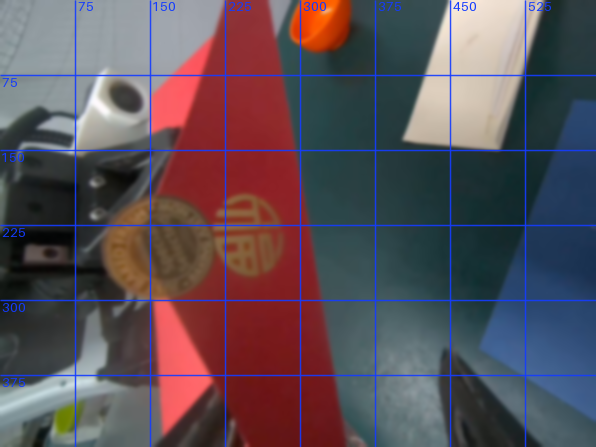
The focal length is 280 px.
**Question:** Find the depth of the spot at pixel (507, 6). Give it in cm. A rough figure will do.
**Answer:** 27

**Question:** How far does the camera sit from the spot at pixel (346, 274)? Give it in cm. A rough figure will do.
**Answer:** 34

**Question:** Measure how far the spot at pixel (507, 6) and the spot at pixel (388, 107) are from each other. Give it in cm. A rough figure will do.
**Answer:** 16

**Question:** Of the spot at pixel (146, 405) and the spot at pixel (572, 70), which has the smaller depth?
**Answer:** spot at pixel (572, 70)

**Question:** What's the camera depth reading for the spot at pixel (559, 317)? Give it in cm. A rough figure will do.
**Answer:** 19

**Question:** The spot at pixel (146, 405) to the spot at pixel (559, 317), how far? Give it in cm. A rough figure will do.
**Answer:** 67

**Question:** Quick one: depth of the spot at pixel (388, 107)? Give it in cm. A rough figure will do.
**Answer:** 35

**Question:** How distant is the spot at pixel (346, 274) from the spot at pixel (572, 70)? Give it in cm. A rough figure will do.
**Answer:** 29

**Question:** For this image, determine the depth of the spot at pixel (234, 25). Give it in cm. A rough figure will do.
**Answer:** 10

